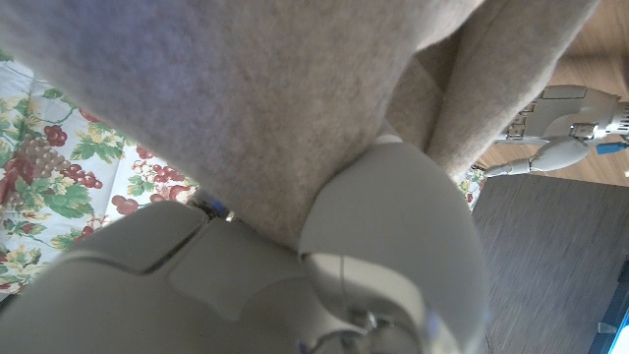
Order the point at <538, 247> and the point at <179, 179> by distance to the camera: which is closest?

point at <179, 179>

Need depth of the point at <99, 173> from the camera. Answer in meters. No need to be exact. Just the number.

0.5

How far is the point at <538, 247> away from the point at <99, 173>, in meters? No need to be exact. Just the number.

2.1

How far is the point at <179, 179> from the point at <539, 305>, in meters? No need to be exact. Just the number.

2.0

